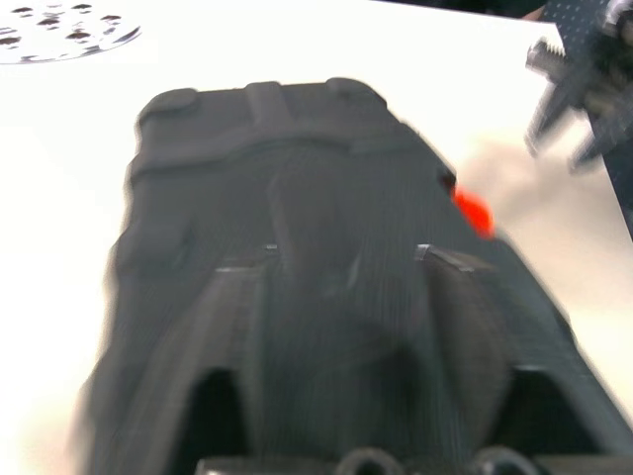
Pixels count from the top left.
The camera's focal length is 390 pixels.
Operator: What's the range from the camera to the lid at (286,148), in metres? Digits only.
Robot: 0.183
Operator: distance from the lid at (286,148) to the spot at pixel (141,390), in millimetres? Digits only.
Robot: 129
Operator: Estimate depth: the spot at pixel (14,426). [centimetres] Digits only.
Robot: 13.4
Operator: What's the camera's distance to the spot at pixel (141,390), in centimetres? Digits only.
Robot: 7.7
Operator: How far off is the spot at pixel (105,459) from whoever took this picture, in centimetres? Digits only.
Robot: 7.0
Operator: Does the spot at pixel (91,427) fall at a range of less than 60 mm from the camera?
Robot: Nope
